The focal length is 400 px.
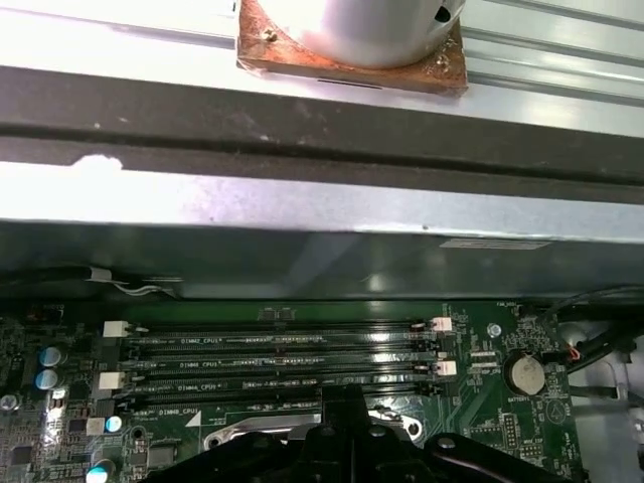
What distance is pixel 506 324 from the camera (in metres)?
0.221

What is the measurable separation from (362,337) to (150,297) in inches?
4.02

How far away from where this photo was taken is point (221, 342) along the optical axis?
18.5 centimetres

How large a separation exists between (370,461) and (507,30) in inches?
13.20

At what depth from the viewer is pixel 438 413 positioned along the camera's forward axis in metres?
0.200

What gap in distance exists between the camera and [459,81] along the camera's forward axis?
27.4 cm

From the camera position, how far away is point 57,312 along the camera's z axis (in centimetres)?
17.4

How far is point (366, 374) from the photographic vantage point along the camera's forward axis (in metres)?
0.195

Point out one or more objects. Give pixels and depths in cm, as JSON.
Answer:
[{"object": "case wall", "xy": [302, 201], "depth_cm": 5.1}, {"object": "copper-coloured plate", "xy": [282, 61], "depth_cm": 24.7}, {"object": "metal cylinder", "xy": [351, 20], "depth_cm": 22.9}]

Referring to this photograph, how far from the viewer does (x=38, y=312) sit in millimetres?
172

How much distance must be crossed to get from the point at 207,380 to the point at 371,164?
0.509ft

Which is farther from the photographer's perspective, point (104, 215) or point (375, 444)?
point (375, 444)

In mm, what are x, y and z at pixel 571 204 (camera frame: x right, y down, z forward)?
(39, -6, 61)

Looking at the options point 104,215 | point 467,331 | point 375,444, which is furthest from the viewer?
point 467,331

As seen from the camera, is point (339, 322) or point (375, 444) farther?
point (339, 322)

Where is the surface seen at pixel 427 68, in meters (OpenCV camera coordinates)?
(0.073, -0.120, 0.270)

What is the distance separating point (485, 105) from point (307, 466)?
0.904 ft

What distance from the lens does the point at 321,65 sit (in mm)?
253
